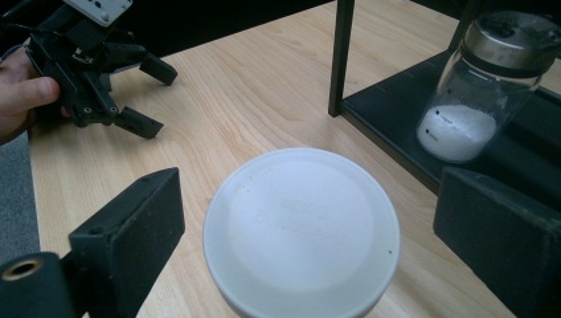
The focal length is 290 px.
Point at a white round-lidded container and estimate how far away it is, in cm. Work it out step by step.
Position in the image: (301, 229)
Edge pixels: (203, 232), (400, 232)
Apparent size = 400 - 203 = 197 px
Real size: about 5.3 cm
Depth = focal length * real size / apparent size = 290 * 5.3 / 197 = 7.8 cm
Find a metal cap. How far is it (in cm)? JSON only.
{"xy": [507, 44], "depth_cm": 17.2}
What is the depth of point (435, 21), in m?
0.444
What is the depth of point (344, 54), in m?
0.256
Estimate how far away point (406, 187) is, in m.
0.248
